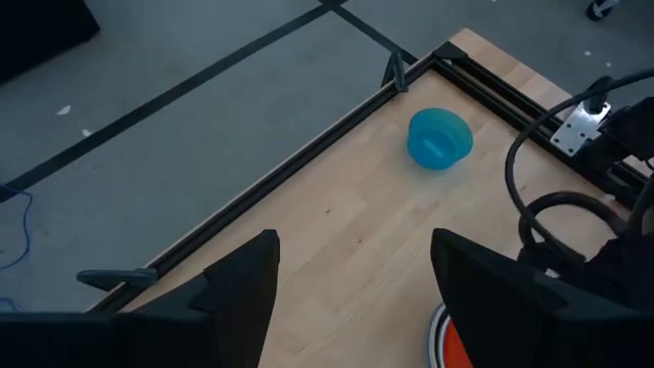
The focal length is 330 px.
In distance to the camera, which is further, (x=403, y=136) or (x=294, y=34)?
(x=294, y=34)

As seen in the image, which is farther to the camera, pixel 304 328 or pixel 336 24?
pixel 336 24

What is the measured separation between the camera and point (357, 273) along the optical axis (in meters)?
0.505

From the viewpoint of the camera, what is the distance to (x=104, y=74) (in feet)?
5.093

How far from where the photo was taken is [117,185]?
130.5 cm

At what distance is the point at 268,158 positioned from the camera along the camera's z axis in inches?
56.27

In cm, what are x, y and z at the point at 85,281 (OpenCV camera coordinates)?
(-32.0, 12.4, 42.9)

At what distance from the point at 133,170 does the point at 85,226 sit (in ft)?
0.889

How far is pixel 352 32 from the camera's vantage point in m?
1.887

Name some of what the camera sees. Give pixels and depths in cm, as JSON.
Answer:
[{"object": "small teal bowl", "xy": [439, 138], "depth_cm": 63.4}]

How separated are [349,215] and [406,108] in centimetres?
26.9

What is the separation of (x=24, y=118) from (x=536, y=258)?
188.2 centimetres

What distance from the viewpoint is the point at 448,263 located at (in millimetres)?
95

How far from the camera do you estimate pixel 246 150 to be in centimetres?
143.9

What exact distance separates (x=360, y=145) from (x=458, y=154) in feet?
0.591

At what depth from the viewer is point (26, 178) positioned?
1.275 metres

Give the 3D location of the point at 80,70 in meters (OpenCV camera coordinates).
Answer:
(-1.179, -0.554, 1.545)

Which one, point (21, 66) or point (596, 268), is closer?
point (596, 268)
